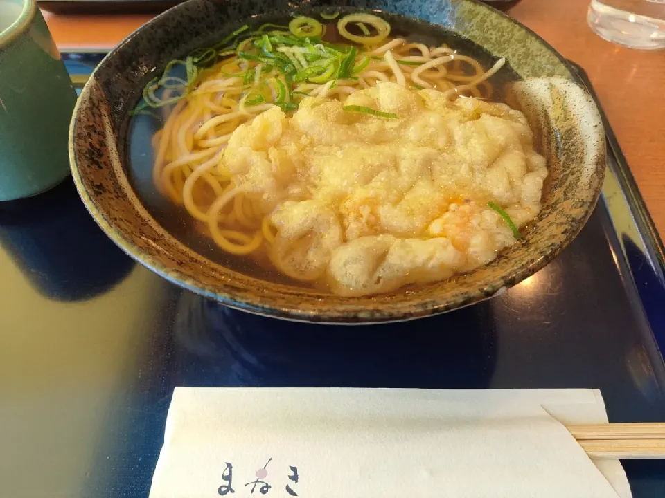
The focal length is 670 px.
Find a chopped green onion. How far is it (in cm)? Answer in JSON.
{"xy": [369, 111], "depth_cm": 24.5}
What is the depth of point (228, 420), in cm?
19.9
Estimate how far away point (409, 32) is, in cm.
29.9
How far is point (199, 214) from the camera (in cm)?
23.2
